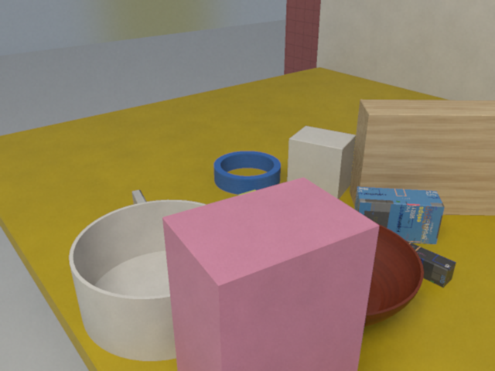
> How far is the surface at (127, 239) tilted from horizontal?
90°
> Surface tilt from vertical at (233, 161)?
0°
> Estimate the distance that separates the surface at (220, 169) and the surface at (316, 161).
13.3 cm
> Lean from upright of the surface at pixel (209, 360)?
0°
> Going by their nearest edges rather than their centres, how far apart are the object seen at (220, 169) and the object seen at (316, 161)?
1.6 cm
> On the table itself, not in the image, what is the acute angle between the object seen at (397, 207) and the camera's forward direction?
83°
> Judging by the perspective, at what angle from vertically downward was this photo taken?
62°
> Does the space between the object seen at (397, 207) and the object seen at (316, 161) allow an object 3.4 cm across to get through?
Yes
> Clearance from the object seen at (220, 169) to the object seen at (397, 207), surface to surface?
12.7 cm
